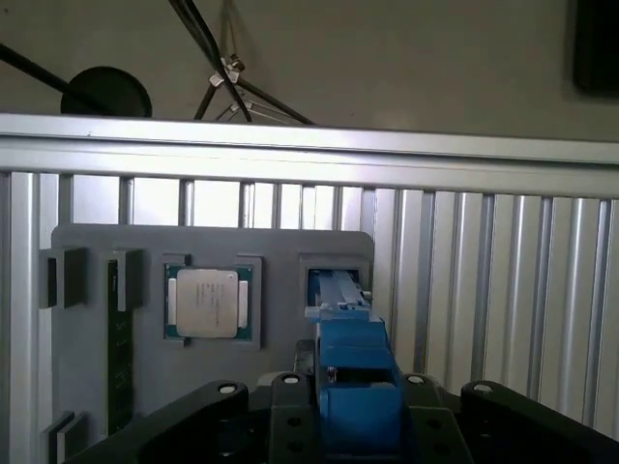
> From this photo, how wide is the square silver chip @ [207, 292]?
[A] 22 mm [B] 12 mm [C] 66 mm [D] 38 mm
D
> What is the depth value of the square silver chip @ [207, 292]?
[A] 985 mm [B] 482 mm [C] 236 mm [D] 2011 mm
C
